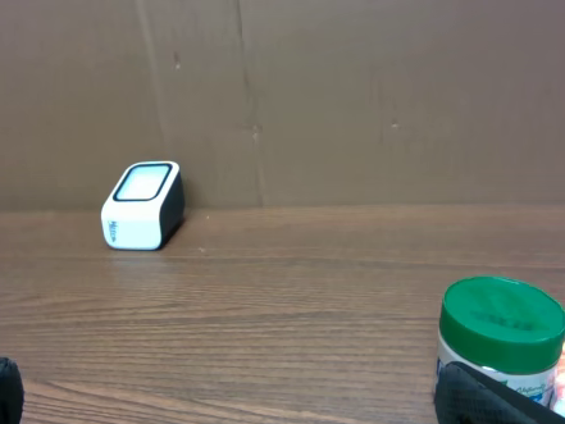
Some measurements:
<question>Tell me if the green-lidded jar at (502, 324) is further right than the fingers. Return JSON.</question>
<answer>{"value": true}</answer>
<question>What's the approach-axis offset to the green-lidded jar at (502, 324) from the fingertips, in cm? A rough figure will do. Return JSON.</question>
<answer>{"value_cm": 13}</answer>
